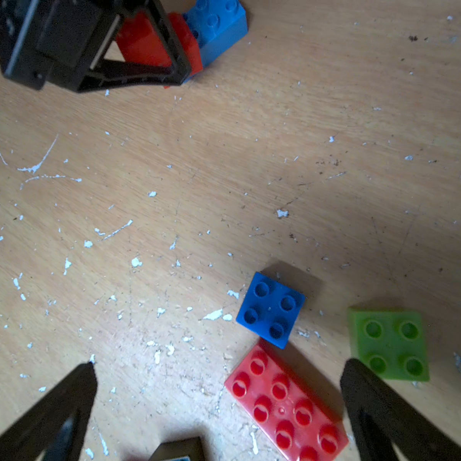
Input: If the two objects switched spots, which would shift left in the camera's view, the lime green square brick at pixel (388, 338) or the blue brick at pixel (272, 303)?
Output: the lime green square brick
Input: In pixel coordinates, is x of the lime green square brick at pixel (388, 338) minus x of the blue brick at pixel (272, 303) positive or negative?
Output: positive
